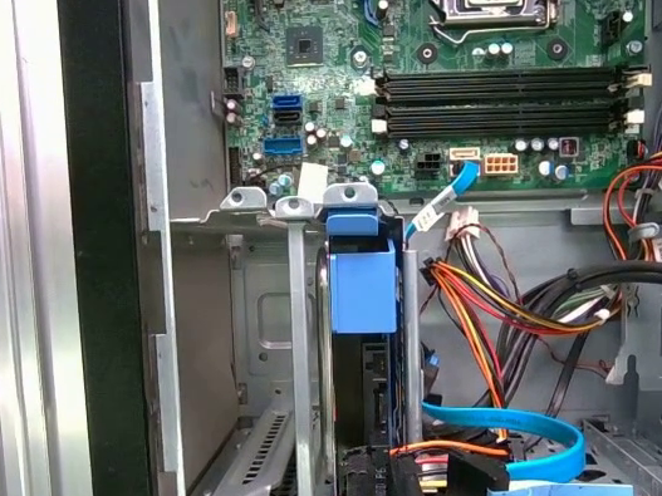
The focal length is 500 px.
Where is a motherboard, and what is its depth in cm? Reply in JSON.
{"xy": [386, 80], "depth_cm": 28.8}
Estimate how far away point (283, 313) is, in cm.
32.2
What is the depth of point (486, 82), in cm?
28.8
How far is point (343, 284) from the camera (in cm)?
16.2
